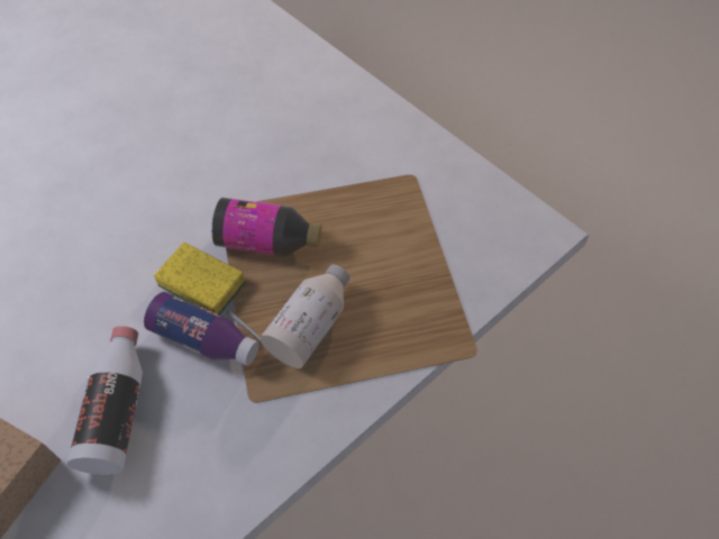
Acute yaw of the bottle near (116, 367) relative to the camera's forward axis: 2°
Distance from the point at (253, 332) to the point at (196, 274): 4.1 inches
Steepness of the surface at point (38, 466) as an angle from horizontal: 90°
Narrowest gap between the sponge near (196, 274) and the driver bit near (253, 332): 0.2 inches
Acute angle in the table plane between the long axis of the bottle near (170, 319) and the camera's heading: 64°
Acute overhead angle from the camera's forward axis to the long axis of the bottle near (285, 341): 32°
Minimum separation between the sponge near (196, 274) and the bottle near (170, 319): 0.3 inches
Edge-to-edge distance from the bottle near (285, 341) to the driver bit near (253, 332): 0.6 inches
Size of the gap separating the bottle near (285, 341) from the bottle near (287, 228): 1.4 inches
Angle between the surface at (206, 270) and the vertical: 90°
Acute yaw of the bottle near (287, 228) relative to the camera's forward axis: 79°
